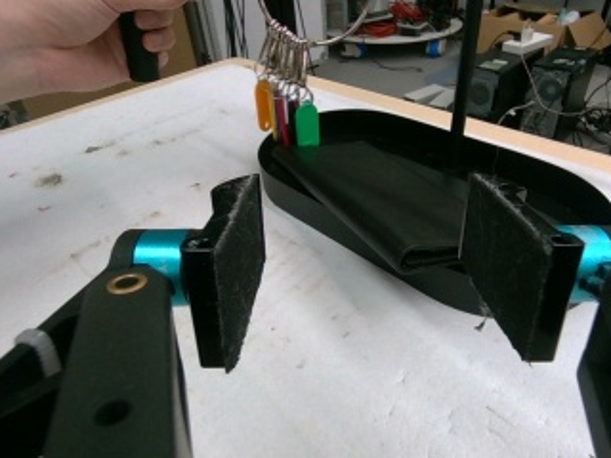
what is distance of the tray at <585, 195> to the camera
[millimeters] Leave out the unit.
291

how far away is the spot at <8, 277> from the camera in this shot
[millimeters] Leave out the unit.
316

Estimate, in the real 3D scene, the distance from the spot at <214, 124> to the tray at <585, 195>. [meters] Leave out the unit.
0.394

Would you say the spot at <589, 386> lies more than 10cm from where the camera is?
No.

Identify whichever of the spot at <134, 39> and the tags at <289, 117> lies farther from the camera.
tags at <289, 117>

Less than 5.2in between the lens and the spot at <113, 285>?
Yes.

